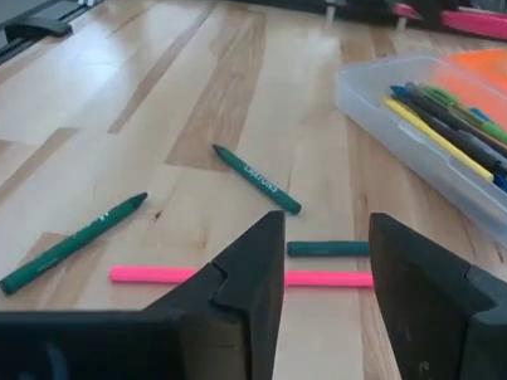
If a card slides sideways across the lens and the pink pen at (141, 274) is still visible after the green pen at (32, 269) is hidden, which side did the card come from, right or left?
A) right
B) left
B)
To put a marker next to the pink pen at (141, 274) on the side farthest from the green pen at (32, 269), should it go on the right or left of the pink pen at (141, 274) in the photo?
A) right
B) left
A)
